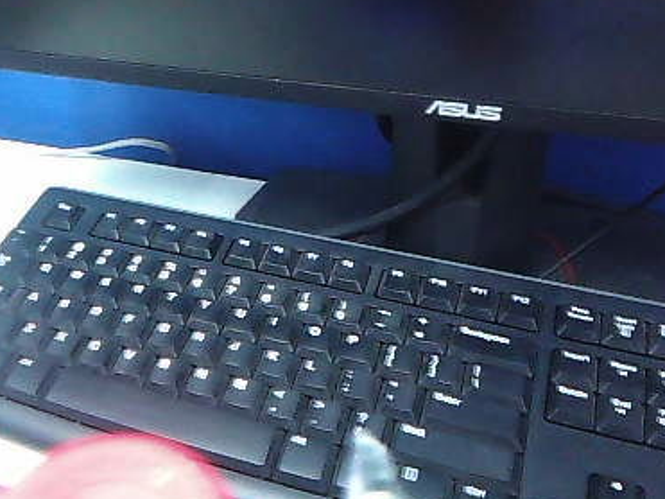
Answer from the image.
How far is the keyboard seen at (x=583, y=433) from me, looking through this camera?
33.9 cm.
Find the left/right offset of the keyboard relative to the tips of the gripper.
15.5 cm right.
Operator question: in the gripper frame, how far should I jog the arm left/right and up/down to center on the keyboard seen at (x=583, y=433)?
15.5 cm right / 19.6 cm down.
